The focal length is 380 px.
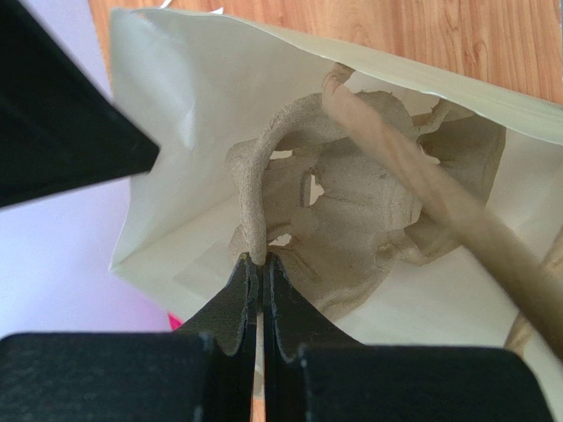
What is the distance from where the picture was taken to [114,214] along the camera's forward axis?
74.3 cm

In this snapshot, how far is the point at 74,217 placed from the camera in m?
0.685

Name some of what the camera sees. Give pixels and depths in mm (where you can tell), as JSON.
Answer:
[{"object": "pulp cup carrier", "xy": [359, 211], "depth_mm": 165}, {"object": "bag", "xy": [183, 132]}]

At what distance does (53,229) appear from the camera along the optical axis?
65.7 centimetres

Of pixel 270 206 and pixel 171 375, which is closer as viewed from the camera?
pixel 171 375

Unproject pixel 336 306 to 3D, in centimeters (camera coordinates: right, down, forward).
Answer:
(2.3, 4.1, 16.3)

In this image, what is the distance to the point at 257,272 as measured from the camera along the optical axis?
0.392ft

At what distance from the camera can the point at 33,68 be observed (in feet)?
0.353

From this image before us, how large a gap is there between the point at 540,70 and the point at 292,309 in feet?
1.094

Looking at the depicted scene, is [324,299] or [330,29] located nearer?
[324,299]

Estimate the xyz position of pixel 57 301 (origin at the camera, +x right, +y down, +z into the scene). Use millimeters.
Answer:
(-403, 163, 660)

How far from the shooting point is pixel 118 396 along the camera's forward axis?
2.9 centimetres

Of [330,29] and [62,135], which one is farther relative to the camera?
[330,29]

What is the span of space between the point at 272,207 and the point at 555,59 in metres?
0.292

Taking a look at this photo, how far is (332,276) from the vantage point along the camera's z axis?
0.167 m

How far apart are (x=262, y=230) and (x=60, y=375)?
0.318 feet

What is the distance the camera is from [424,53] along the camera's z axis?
14.33 inches

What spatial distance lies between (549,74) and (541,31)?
0.034 metres
